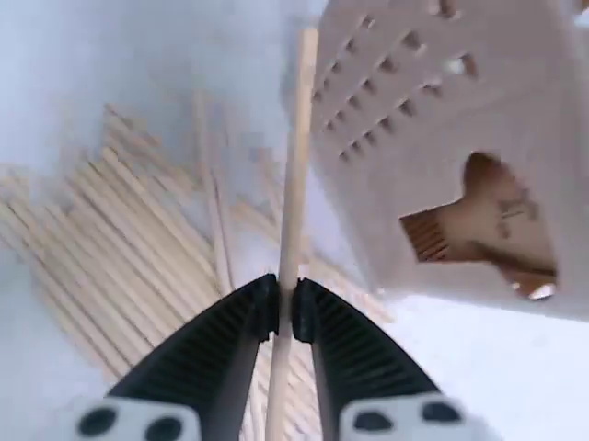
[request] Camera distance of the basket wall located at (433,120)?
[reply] Roughly 0.134 metres
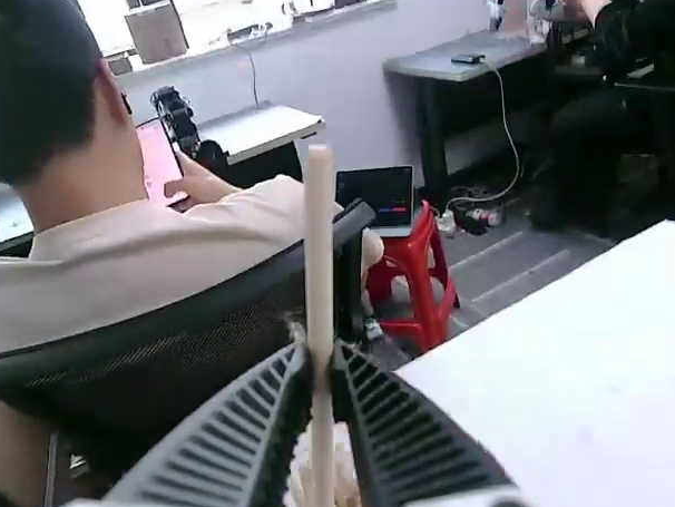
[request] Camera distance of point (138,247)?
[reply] Roughly 0.482 metres
